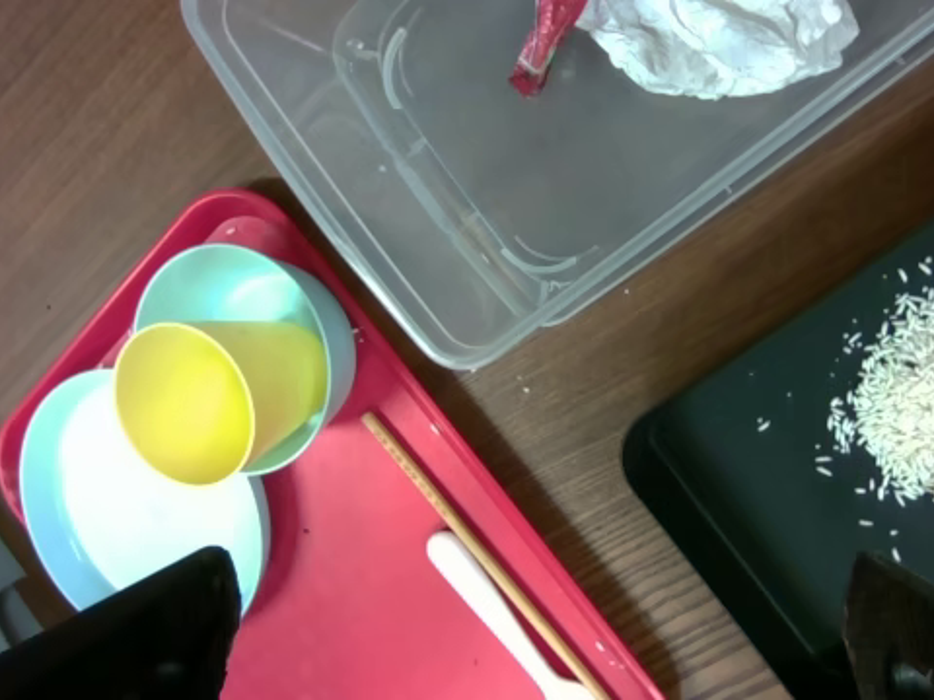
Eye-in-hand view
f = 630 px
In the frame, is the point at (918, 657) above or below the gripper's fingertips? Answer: below
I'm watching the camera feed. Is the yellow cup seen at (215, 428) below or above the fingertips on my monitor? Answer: above
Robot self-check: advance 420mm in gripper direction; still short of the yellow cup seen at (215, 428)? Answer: nope
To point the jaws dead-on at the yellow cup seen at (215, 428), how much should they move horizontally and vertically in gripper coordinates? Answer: 0.155m to the left and 0.088m down
